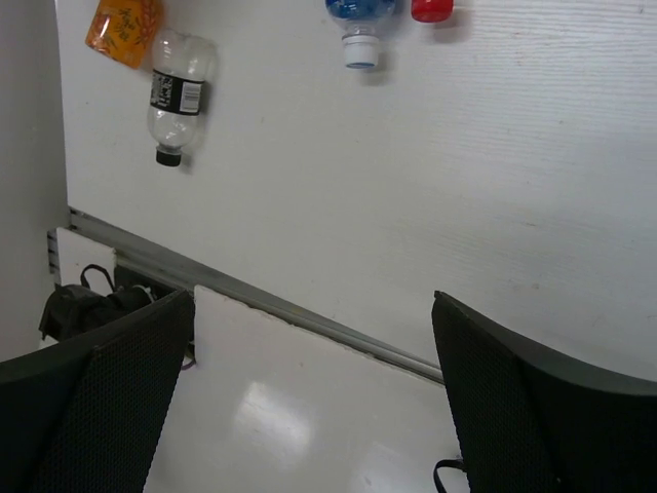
> If this photo were cropped to just its left half, would most of the bottle seen at (181, 55) survive the crop?
yes
> The bottle seen at (181, 55) sits toward which compass direction, east or west, if this photo was taken with the camera level and looking south?
east
